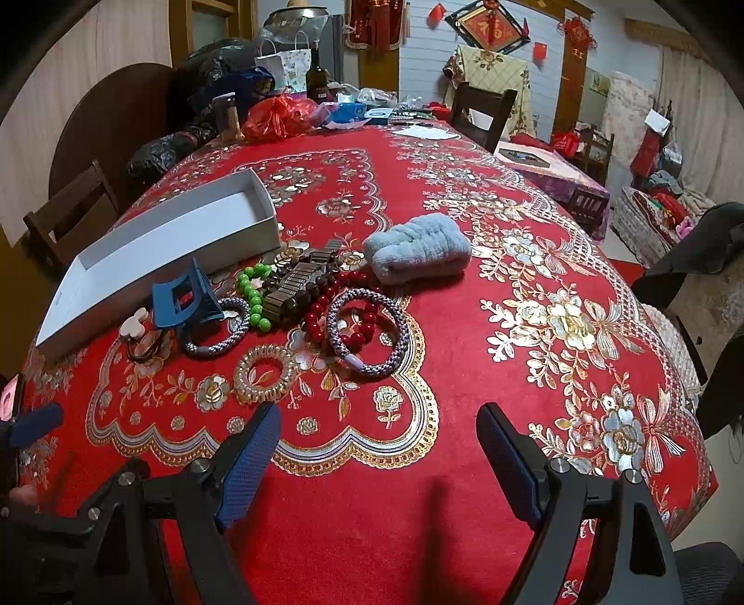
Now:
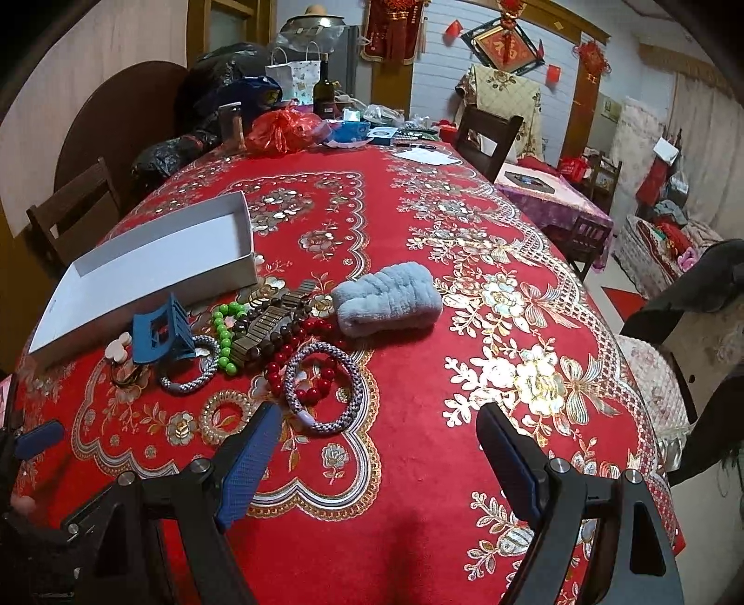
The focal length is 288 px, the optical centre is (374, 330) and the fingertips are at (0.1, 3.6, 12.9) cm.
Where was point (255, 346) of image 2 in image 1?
[290, 298]
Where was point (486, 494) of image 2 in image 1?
[541, 425]
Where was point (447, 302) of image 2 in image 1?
[472, 252]
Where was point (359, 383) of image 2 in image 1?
[404, 323]
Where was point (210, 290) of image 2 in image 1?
[231, 257]
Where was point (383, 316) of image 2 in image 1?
[419, 260]
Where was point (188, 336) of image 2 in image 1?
[214, 297]
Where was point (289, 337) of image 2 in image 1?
[325, 287]
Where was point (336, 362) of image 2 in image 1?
[377, 307]
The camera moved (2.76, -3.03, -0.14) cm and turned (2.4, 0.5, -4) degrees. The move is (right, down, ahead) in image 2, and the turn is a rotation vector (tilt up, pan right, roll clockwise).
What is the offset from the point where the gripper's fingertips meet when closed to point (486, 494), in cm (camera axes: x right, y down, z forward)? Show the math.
Same point in image 1: (541, 425)
Lens distortion: too large to triangulate
Depth by eye ≈ 14.8 cm
Right of the camera ≈ 6.9 cm
Down from the camera ≈ 10.2 cm
From the fingertips = (right, down, depth) - fingertips = (6.9, 10.2, 14.8) - (0.1, 3.6, 12.9) = (6.8, 6.6, 1.9) cm
Would closing now pinch that exact spot? no
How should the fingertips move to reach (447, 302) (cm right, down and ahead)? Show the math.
Same point in image 1: (472, 252)
Lens distortion: too large to triangulate
Depth by eye ≈ 26.3 cm
Right of the camera ≈ 6.9 cm
Down from the camera ≈ -2.7 cm
From the fingertips = (right, down, depth) - fingertips = (6.9, -2.7, 26.3) - (0.1, 3.6, 12.9) = (6.8, -6.3, 13.4) cm
Would closing now pinch that exact spot? no
